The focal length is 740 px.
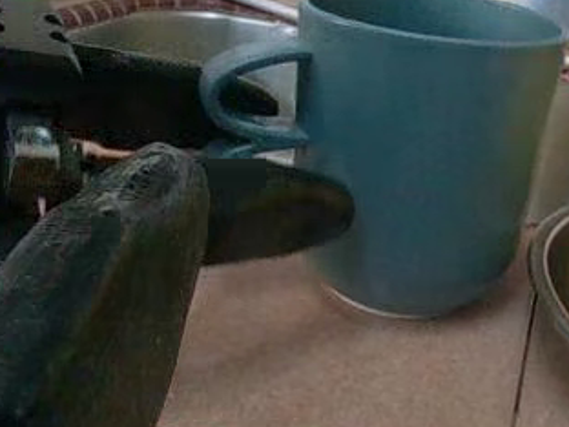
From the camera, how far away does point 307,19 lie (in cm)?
21.0

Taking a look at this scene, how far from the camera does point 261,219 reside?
0.616 ft

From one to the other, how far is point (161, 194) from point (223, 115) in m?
0.134

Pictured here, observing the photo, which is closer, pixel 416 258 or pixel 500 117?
pixel 500 117

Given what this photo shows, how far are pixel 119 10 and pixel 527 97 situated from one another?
0.502 metres

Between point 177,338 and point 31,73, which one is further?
point 31,73

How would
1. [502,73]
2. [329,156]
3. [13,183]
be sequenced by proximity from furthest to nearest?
[329,156] > [502,73] > [13,183]

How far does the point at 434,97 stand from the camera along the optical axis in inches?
7.67

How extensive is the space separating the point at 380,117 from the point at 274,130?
36 mm

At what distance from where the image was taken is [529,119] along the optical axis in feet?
0.679

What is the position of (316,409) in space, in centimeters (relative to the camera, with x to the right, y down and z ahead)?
(1.0, 5.3, 20.7)

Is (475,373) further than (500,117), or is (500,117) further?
(475,373)

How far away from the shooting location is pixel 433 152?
20.4 cm

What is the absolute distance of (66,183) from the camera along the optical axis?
0.525ft

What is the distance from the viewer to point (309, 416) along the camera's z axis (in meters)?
0.205

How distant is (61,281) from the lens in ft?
0.221

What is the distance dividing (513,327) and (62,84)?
158mm

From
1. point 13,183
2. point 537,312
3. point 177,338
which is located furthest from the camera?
point 537,312

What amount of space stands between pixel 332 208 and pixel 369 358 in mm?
50

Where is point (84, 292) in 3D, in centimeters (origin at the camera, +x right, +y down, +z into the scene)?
(-1.7, 0.7, 6.7)

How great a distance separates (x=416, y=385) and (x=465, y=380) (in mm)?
16

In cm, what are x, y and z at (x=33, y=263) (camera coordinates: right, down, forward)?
(-2.2, 0.4, 7.0)

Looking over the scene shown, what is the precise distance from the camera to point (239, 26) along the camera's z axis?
66.4cm
